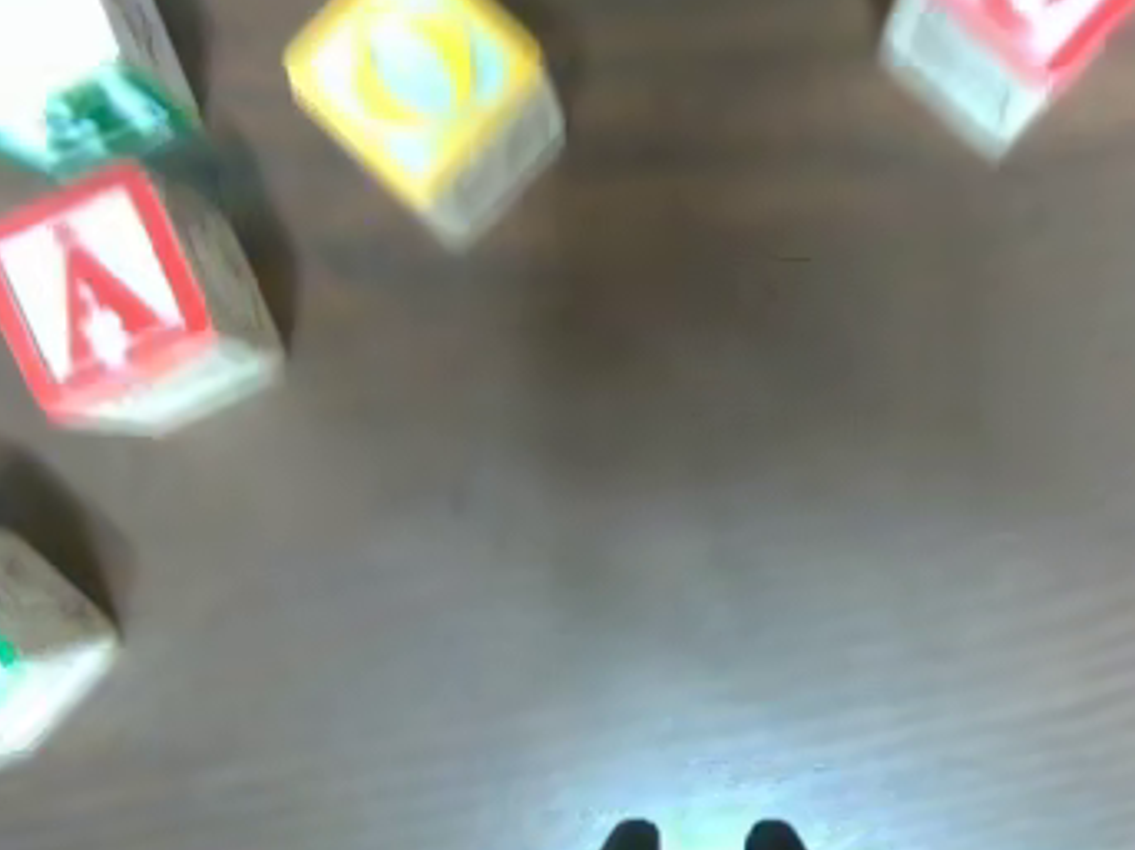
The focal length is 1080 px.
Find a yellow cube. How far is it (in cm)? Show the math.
Position in the image: (425, 81)
Endpoints: (360, 163), (504, 11)
Size in the image = sqrt((504 - 360)^2 + (163 - 11)^2) = 209 px
Actual size: about 3.2 cm
Depth = focal length * actual size / size in the image = 1080 * 3.2 / 209 = 16.5 cm
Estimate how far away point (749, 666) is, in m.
0.194
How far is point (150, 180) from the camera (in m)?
0.163
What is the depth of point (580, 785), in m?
0.194
